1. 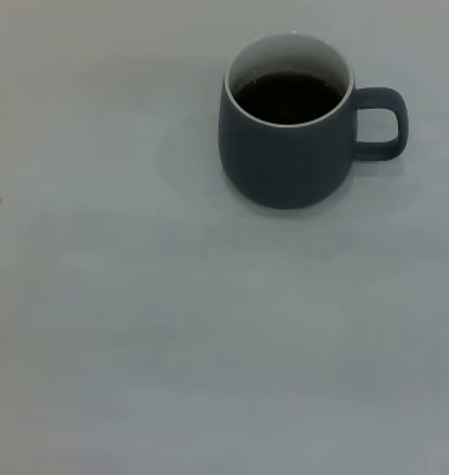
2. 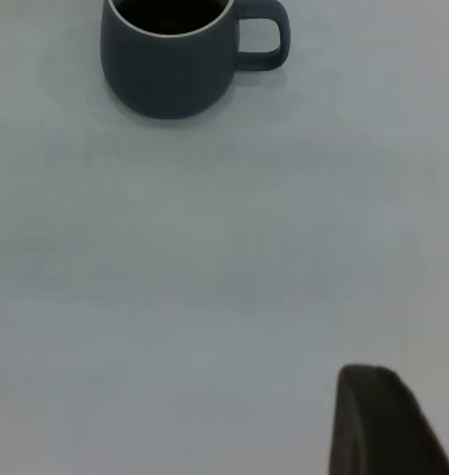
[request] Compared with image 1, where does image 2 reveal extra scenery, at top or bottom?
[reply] bottom
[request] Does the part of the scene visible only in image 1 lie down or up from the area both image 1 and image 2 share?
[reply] up
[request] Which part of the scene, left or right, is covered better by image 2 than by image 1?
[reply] right
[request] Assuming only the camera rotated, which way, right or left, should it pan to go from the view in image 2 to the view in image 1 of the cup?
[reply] left
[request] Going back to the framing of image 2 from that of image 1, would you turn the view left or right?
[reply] right
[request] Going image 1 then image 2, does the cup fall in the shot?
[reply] no
